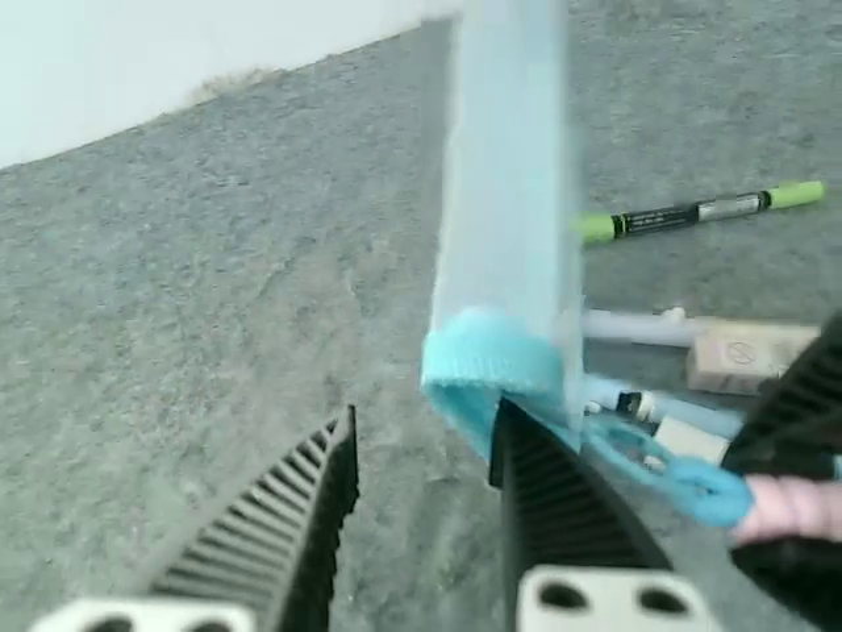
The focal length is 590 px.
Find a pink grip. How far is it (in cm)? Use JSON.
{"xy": [803, 507], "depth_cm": 11.3}
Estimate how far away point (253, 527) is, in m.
0.09
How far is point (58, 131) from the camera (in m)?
0.39
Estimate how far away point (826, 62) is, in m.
0.34
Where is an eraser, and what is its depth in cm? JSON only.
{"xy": [734, 356], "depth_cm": 22.1}
